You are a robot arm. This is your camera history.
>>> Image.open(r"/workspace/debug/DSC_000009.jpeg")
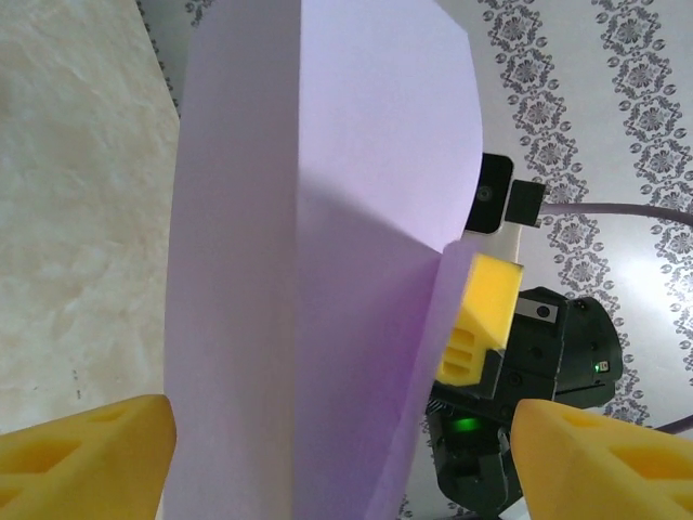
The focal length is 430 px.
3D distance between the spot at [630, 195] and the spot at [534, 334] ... 51.2 cm.
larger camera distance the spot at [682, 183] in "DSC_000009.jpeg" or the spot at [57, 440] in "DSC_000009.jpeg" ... The spot at [682, 183] in "DSC_000009.jpeg".
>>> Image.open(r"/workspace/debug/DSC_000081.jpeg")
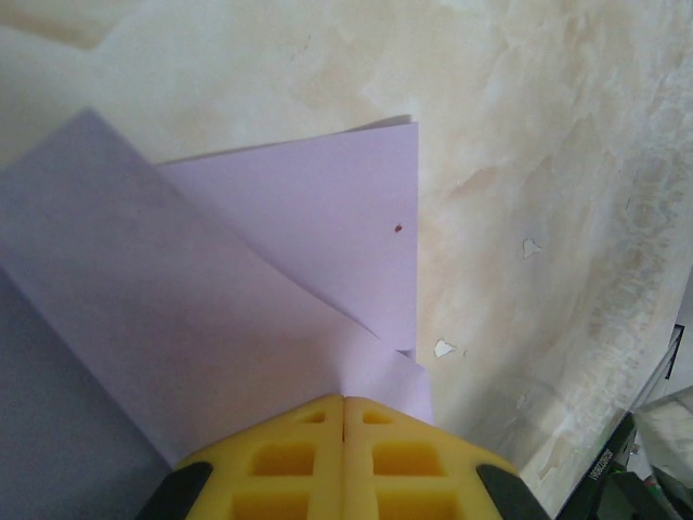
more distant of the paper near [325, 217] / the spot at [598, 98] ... The spot at [598, 98].
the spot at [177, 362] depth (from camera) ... 6.4 cm.
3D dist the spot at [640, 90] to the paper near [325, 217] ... 18.5 cm.
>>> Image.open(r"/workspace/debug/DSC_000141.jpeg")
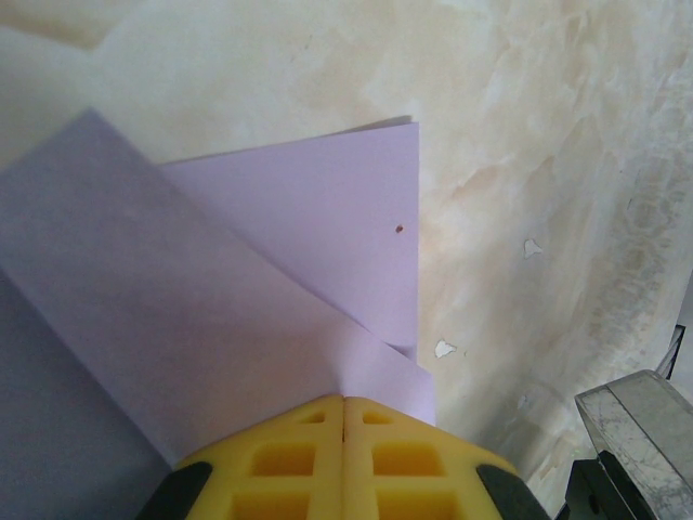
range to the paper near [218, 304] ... 6.7 cm.
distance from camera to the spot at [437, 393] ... 12.5 cm.
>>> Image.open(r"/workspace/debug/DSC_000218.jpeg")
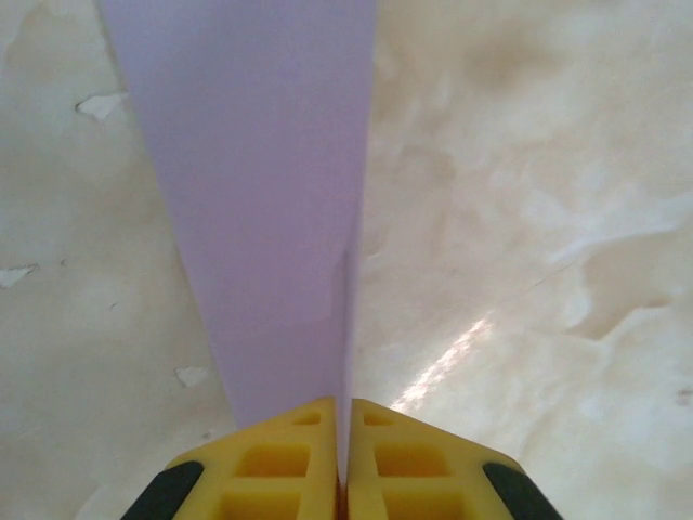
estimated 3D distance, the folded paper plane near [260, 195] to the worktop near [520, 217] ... 7.9 cm.
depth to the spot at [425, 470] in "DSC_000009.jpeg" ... 68.2 cm.
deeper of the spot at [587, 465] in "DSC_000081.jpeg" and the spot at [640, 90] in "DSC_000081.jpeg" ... The spot at [587, 465] in "DSC_000081.jpeg".
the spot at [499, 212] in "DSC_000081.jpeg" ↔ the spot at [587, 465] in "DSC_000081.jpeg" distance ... 30.2 cm.
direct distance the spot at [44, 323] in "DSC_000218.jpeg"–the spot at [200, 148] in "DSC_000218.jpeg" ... 6.3 cm.
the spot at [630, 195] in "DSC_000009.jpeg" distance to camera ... 58.7 cm.
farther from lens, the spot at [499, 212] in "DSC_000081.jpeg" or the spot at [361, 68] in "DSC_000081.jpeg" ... The spot at [499, 212] in "DSC_000081.jpeg".
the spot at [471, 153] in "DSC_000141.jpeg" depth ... 10.5 cm.
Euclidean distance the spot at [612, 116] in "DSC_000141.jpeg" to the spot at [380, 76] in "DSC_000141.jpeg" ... 13.7 cm.
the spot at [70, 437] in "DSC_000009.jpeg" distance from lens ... 7.2 cm.
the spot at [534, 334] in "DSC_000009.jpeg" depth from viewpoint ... 20.3 cm.
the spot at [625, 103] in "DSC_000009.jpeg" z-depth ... 56.9 cm.
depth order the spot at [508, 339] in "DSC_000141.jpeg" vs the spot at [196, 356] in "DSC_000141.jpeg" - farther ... The spot at [508, 339] in "DSC_000141.jpeg".
